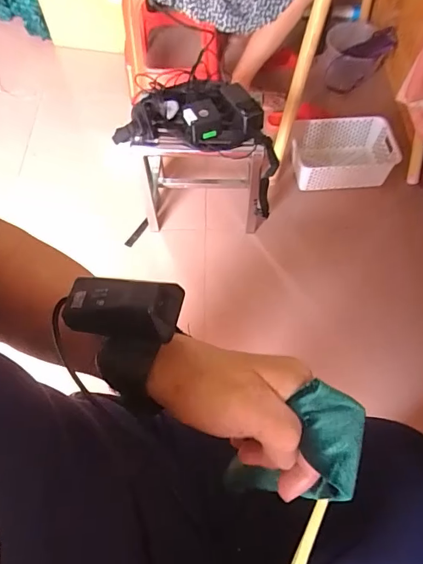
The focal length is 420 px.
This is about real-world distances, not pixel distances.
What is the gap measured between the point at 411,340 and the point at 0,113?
5.650 ft

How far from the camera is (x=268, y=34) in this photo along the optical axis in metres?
1.323

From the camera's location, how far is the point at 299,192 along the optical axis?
52.84 inches

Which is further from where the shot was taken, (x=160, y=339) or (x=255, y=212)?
(x=255, y=212)

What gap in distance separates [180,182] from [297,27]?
731mm

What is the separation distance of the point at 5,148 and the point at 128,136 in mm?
994

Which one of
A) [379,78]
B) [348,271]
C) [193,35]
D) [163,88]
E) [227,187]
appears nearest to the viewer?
[163,88]

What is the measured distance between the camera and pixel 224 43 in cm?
170.2

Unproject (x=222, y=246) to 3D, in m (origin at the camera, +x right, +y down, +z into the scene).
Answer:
(0.034, -0.109, 1.297)

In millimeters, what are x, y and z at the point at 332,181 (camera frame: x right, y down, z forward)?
(376, -309, 1297)

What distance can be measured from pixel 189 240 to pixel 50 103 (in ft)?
3.128

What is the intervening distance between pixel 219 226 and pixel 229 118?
1.074 feet

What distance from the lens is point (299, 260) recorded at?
4.653 ft

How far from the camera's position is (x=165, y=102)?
999mm

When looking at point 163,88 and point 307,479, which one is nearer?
point 307,479

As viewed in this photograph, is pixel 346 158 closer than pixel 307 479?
No

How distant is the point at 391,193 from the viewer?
130.6 centimetres

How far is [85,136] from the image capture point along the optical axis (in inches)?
70.26

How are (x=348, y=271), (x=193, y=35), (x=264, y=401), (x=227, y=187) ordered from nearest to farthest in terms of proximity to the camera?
(x=264, y=401) → (x=227, y=187) → (x=348, y=271) → (x=193, y=35)

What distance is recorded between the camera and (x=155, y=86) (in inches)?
42.37

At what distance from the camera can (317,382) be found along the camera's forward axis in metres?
0.216

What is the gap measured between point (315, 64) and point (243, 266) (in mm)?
859

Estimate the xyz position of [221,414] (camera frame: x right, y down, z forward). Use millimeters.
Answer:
(5, 68, 210)
